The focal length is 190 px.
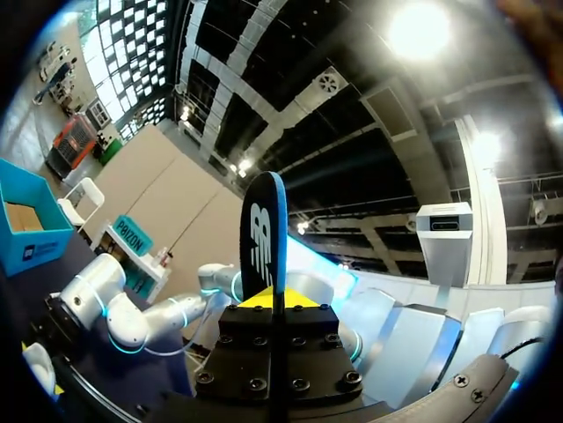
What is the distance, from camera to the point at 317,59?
328.8 cm

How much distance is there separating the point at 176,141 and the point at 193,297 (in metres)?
8.418

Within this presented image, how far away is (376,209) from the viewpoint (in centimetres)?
529.1

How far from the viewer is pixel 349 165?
4941 mm

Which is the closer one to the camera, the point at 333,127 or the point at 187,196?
the point at 187,196

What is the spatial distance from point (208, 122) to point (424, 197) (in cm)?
800.2

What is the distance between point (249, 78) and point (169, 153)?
13.675 feet

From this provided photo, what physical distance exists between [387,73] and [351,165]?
9.248ft

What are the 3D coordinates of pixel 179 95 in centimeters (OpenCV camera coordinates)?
(-431.0, -516.6, 592.4)

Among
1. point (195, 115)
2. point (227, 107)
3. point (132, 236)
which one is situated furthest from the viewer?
point (195, 115)

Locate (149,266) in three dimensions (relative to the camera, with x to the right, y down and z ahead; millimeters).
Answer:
(-1145, 447, 1305)

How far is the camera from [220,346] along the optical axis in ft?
0.200

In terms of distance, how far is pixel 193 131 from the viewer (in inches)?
270.04

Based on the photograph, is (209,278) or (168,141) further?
(168,141)

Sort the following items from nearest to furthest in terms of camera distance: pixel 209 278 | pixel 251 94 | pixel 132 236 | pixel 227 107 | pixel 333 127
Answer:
pixel 209 278 → pixel 132 236 → pixel 333 127 → pixel 251 94 → pixel 227 107

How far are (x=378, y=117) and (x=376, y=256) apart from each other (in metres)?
5.062

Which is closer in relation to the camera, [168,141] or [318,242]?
[168,141]

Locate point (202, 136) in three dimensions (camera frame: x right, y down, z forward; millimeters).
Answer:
(-3362, -3461, 7089)

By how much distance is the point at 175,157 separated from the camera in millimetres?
2051

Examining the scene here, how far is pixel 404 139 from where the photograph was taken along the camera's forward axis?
11.619ft

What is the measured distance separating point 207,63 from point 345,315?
7392 mm

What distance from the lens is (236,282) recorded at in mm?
473

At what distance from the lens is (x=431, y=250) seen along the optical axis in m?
0.390
